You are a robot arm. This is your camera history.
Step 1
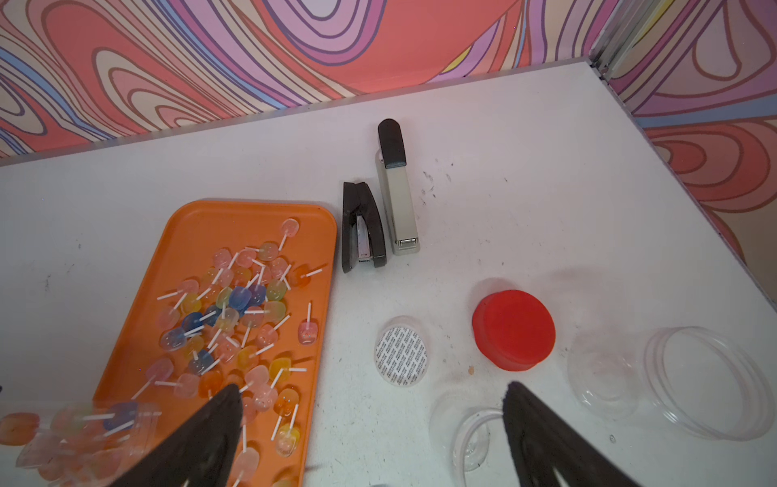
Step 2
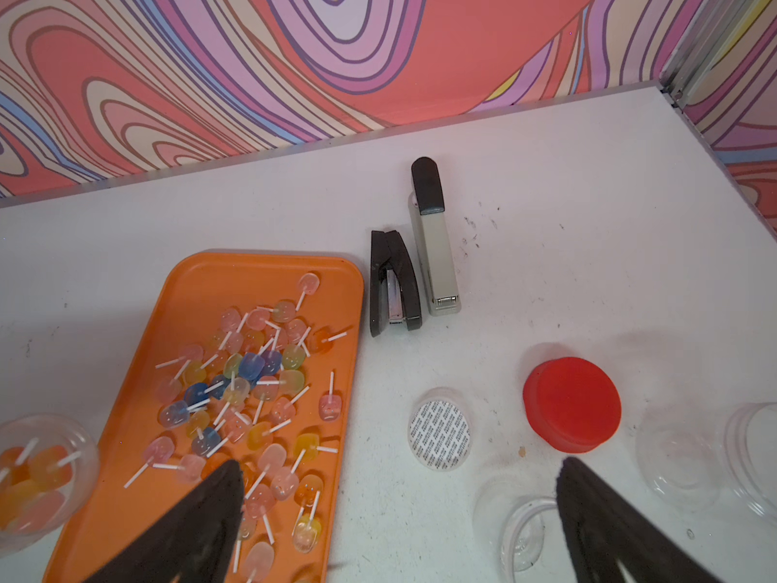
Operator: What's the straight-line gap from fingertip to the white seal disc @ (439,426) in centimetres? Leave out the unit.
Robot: 20.5
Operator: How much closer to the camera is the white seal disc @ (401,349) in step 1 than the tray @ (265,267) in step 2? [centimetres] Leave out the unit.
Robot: 8.6
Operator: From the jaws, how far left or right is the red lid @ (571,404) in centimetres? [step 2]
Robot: right 13.3
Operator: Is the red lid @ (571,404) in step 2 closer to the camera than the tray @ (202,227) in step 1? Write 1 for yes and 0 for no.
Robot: 1
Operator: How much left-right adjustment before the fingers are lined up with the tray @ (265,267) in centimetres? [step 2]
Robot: left 15.8
